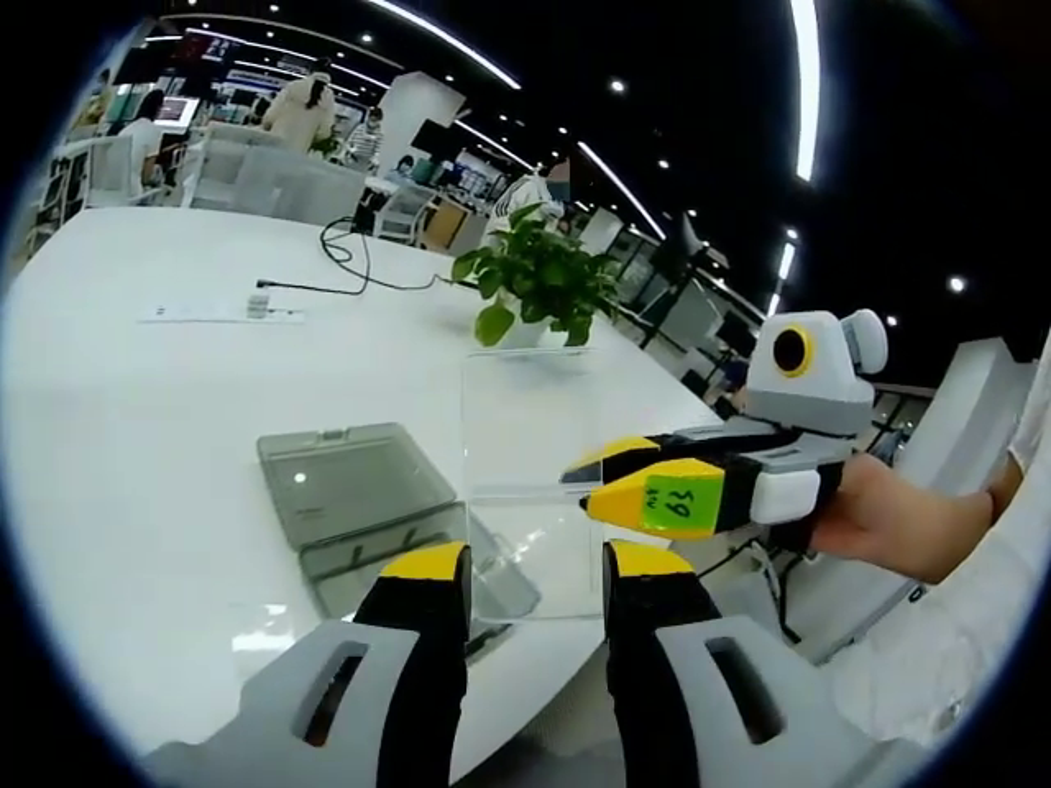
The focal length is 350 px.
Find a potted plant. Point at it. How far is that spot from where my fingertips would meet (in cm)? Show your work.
Where the fingertips would meet: at (543, 554), depth: about 11.6 cm
Potted plant: at (542, 283), depth: about 65.1 cm
Ahead = object depth - fingertip depth = 65.1 - 11.6 = 53.5 cm
Right of the fingertips: about 1.4 cm
Down from the fingertips: about -27.1 cm
Straight-line distance = sqrt(ahead^2 + right^2 + down^2) = sqrt(53.5^2 + 1.4^2 + (-27.1)^2) = 60.0 cm
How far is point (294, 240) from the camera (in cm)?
66.3
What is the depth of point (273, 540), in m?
0.20
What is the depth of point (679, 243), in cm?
182.9
